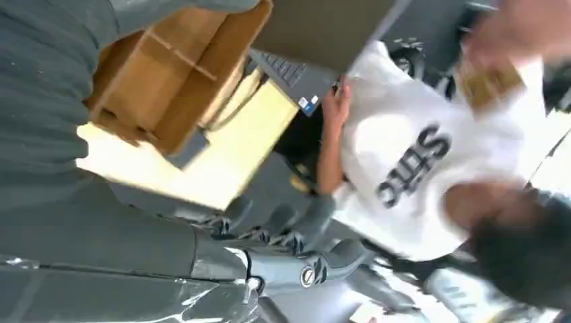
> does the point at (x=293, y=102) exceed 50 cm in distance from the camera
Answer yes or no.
Yes
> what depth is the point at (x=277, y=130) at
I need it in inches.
Approximately 25.7 in.
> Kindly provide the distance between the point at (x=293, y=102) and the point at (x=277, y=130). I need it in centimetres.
Somewhere around 7.2 cm.
